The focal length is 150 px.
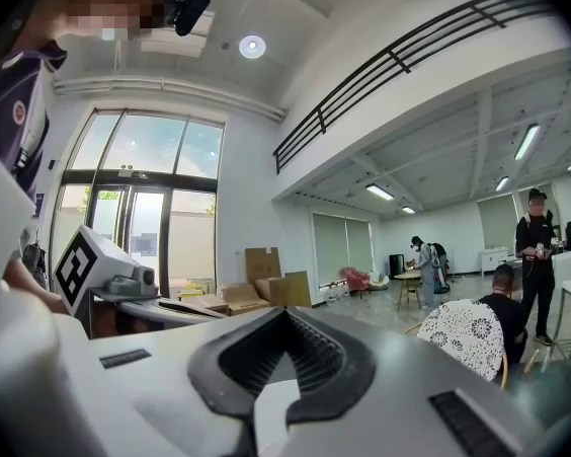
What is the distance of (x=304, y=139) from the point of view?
264.0 cm

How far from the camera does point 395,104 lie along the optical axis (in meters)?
1.119

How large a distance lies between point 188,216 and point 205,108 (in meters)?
2.575

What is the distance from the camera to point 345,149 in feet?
5.656

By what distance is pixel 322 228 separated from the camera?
415.7 centimetres

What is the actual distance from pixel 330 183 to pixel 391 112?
2055 millimetres

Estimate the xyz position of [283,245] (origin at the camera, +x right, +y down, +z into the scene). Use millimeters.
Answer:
(-34, 378, 3314)

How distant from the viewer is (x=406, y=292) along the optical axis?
3.302 m

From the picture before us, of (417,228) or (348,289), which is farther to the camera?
(417,228)

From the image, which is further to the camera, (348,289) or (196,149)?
(348,289)

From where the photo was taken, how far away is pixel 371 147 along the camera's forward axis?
6.545 feet

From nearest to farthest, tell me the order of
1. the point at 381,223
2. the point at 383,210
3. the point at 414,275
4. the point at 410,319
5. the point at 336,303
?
1. the point at 410,319
2. the point at 414,275
3. the point at 336,303
4. the point at 383,210
5. the point at 381,223

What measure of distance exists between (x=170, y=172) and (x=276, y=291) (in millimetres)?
2982

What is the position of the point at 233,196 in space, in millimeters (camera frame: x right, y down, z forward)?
(-1029, -641, 2904)

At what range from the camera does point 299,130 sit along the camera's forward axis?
2.850 m

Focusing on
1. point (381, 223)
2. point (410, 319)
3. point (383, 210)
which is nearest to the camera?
point (410, 319)

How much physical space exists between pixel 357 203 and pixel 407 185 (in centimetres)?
155.9

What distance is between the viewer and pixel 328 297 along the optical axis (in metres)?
3.586

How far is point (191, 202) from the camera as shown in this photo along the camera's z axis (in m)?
2.721

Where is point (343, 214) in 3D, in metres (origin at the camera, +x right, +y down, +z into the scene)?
(1.843, -0.452, 4.647)

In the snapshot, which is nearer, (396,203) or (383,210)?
(396,203)

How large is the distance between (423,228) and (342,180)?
3.917m

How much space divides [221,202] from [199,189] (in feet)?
1.818
